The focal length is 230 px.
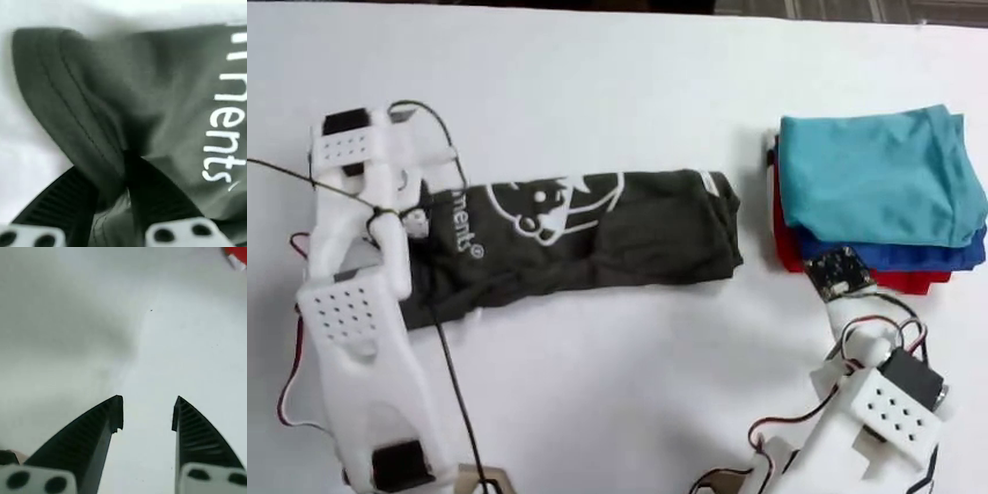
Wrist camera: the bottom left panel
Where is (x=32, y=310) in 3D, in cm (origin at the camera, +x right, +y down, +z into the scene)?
(-5.3, -3.5, 13.8)

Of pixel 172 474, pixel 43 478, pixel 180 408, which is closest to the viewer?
pixel 43 478

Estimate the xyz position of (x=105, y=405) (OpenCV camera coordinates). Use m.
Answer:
(-0.009, 0.018, 0.119)

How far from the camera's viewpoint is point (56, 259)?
13.2 centimetres

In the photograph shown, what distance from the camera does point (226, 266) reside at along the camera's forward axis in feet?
0.484

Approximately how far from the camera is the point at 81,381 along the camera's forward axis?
0.504 feet

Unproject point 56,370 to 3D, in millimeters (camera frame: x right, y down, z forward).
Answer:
(-42, 0, 149)

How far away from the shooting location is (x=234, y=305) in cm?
15.6

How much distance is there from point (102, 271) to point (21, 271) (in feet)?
0.146

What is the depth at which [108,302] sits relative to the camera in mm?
143

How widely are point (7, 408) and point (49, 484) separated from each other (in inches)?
3.74

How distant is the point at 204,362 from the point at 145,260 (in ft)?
0.263

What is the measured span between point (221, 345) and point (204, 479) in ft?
0.375

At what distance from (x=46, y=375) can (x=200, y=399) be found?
11.0 centimetres

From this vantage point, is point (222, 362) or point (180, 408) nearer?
point (180, 408)

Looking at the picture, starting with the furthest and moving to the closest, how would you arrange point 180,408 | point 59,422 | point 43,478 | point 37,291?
point 59,422 > point 37,291 > point 180,408 > point 43,478

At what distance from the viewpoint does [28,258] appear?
5.12 inches

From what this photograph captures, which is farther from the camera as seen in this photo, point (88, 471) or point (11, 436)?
point (11, 436)

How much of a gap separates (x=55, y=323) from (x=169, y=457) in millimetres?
129

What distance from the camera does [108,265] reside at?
0.450 feet

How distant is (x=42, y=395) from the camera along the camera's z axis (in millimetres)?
152

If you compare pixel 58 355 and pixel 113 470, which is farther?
pixel 113 470

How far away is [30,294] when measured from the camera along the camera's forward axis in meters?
0.135
